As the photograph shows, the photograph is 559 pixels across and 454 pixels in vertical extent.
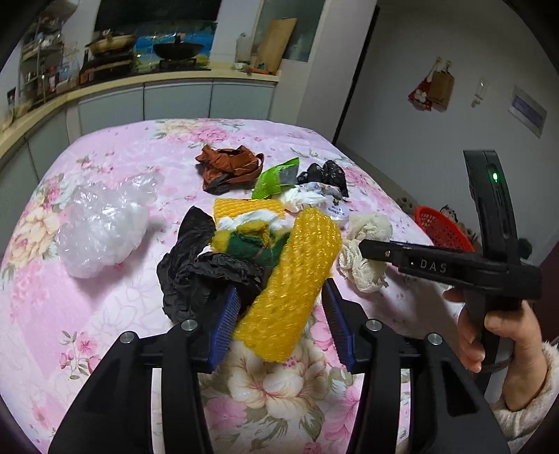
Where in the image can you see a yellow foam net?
(289, 279)

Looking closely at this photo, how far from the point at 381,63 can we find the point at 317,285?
258.1cm

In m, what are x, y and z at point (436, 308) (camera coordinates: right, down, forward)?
(0.193, 0.095, 0.200)

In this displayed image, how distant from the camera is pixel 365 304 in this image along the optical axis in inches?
7.57

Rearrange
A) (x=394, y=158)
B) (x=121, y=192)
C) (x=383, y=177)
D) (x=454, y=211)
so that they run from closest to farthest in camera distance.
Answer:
(x=121, y=192) → (x=454, y=211) → (x=394, y=158) → (x=383, y=177)

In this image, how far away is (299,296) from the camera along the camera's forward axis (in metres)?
0.109

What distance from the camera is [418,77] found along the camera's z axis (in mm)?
1333

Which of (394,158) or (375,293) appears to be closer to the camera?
(375,293)

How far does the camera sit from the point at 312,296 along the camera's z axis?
0.112 metres

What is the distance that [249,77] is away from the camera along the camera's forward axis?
94.9cm

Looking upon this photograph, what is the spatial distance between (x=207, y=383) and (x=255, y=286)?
8.2cm

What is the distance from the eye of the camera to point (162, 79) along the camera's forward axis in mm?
732

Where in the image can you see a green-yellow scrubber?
(251,241)

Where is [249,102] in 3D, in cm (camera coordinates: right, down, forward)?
(-16.9, -74.6, 107.1)

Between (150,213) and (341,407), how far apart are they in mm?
267

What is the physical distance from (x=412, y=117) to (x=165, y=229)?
7.461 ft

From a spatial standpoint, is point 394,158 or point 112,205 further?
point 394,158

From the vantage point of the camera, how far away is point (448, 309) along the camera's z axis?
0.662 feet

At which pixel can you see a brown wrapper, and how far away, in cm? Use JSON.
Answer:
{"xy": [227, 164], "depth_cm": 25.3}

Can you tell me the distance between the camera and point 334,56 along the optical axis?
801mm

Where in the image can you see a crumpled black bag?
[195,272]
